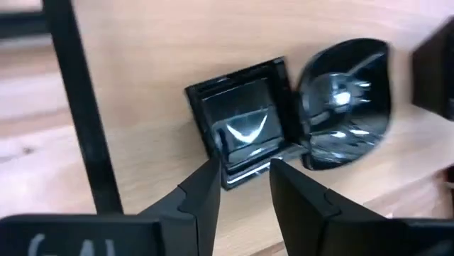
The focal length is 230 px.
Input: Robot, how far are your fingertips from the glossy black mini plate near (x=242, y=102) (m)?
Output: 0.047 m
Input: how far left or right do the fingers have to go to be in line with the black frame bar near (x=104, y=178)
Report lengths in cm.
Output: Left by 7.1 cm
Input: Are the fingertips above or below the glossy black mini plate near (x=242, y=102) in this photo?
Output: Below
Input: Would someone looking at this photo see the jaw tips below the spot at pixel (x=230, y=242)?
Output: No
